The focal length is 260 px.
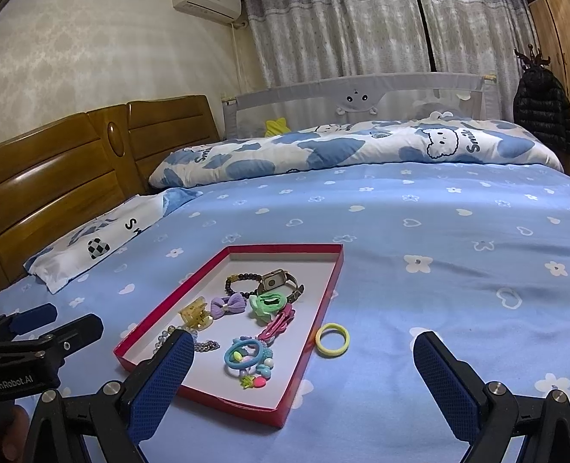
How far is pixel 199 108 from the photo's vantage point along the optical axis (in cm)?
164.2

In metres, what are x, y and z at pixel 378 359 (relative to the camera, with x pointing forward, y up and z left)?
(0.211, -0.116, -0.086)

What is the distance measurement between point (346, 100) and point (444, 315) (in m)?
1.561

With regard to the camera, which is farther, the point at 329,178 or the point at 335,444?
the point at 329,178

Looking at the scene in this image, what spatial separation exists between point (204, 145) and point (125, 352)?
1.350m

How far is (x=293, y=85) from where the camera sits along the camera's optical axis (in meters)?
1.550

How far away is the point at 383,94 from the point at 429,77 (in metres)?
0.319

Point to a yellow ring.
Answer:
[331, 339]

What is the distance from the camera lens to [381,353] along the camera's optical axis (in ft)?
0.716

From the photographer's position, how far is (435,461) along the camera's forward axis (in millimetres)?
103

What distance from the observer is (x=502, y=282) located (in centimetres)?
25.3

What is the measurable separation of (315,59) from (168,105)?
1.371 m

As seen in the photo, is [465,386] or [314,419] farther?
[314,419]

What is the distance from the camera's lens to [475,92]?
3.743 ft

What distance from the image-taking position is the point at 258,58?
210.0 centimetres

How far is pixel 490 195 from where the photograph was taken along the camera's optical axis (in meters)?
0.520

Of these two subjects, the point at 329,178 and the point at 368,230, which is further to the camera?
the point at 329,178

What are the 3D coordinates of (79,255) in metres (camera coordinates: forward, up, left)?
(0.589, -0.051, 0.594)

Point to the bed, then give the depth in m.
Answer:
(468,236), 0.377 m
